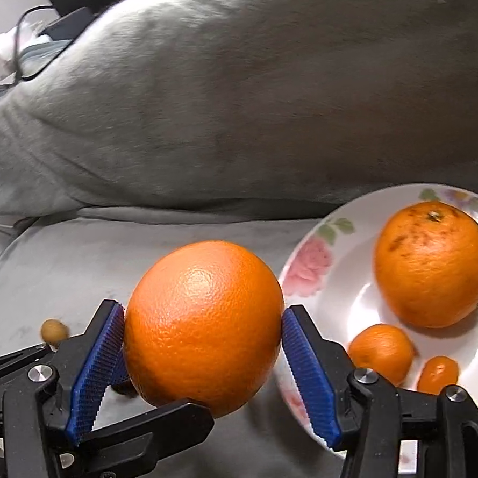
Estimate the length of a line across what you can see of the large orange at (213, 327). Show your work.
Physical span ≈ 5.9 cm
Edges: (126, 309), (280, 342)
Span in pixels = √((280 − 126)² + (342 − 309)²) = 157 px
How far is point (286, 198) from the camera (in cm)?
25.3
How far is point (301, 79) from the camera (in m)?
0.168
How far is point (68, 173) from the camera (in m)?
0.352
